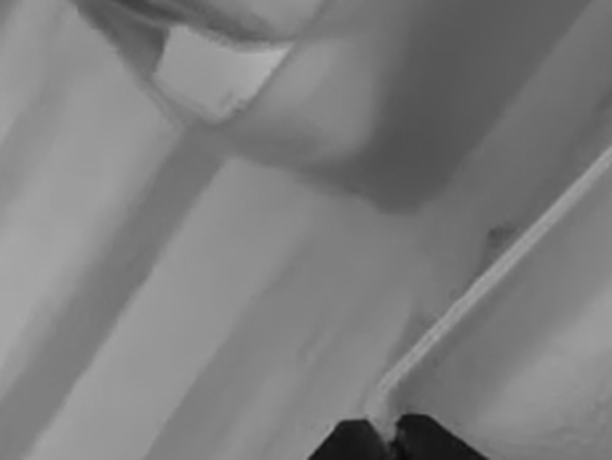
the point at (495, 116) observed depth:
0.211 meters
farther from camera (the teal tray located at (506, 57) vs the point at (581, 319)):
The teal tray located at (506, 57)
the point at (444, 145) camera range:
0.208 meters
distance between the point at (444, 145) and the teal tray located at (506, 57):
0.024 meters
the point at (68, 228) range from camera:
0.317 meters
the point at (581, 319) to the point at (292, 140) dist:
0.073 meters
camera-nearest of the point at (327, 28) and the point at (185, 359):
The point at (327, 28)
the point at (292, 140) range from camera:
0.181 meters
